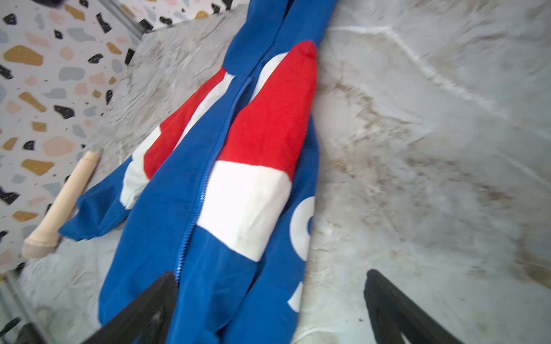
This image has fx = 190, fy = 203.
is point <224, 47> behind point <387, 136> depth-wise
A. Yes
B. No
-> A
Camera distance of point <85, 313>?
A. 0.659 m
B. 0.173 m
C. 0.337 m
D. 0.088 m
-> C
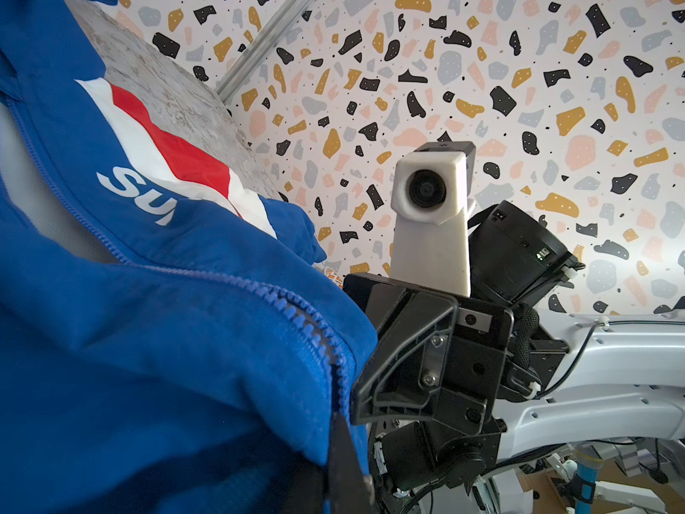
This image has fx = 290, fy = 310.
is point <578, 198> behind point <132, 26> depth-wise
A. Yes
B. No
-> A
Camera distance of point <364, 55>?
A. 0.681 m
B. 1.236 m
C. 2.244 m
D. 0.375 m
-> A
